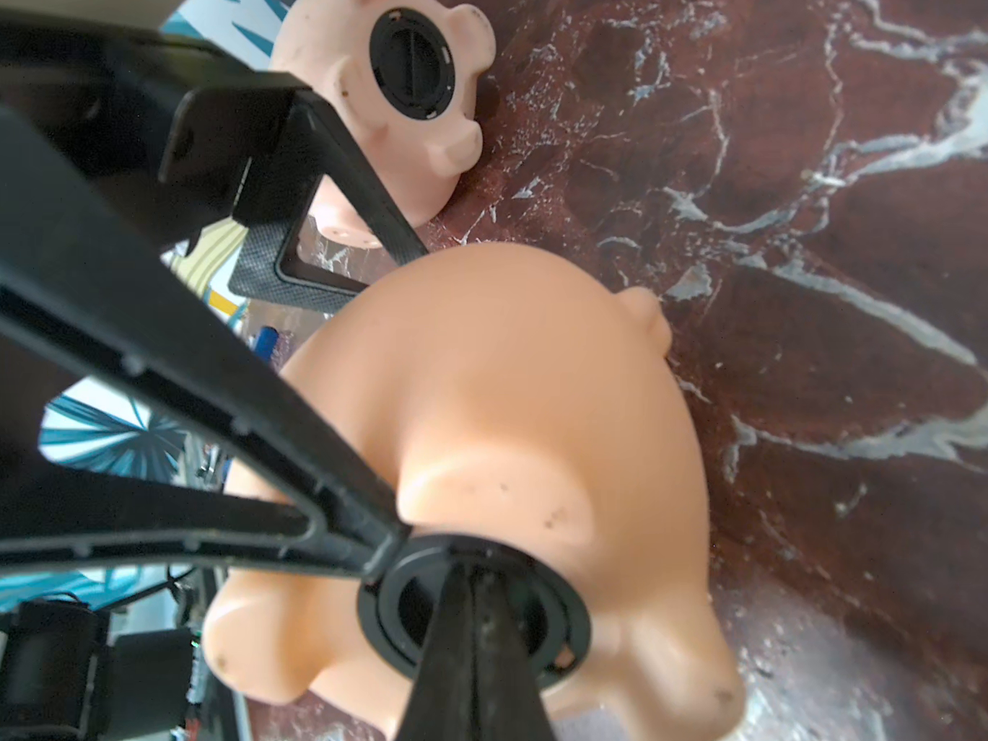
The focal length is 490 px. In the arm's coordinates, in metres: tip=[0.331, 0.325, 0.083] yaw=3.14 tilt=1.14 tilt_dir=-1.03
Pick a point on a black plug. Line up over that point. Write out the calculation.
Black plug: at (566, 627)
Where the gripper would land: (472, 592)
Error right in the image ≈ 0.020 m
Error up in the image ≈ -0.004 m
Image right, in the arm's axes = (cos(yaw), sin(yaw)) = (cos(3.14), sin(3.14)) = (-1.000, 0.002)
Image up, in the arm's axes = (-sin(yaw), cos(yaw)) = (-0.002, -1.000)
Move = error right × image right + error up × image up = 0.020 × (-1.000, 0.002) + (-0.004) × (-0.002, -1.000) = (-0.020, 0.004) m
New position = tip + move = (0.331, 0.325) + (-0.020, 0.004) = (0.311, 0.329) m
Length of the move = √((-0.020)² + 0.004²) = 0.02040 m
Lined up before the move (within 0.02 m)? 0.02040 ≥ 0.02, so no
